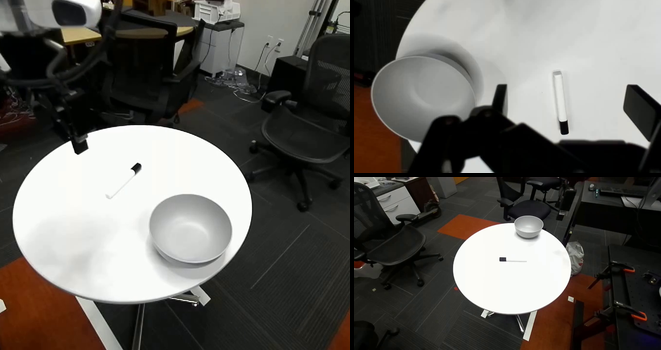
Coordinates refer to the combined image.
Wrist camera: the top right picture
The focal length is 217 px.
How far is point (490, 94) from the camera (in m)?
0.44
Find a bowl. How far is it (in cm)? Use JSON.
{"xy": [425, 94], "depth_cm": 42.7}
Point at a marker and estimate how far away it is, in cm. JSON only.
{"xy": [560, 100], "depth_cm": 43.1}
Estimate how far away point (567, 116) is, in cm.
46.0
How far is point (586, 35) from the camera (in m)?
0.40
